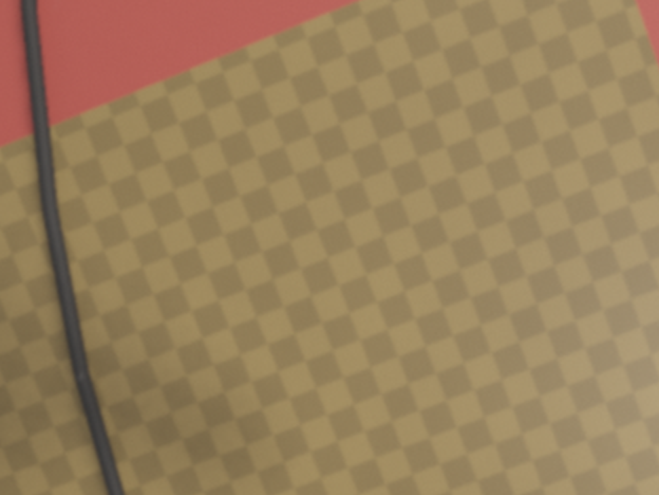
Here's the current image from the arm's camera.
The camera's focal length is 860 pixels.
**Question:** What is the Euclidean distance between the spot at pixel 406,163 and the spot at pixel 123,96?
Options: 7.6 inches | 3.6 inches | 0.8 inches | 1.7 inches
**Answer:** 3.6 inches

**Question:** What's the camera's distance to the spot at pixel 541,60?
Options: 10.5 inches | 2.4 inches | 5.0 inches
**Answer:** 10.5 inches

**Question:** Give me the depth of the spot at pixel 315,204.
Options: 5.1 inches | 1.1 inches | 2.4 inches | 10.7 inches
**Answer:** 10.7 inches

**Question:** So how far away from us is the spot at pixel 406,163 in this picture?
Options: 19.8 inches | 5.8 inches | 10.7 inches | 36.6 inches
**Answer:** 10.7 inches

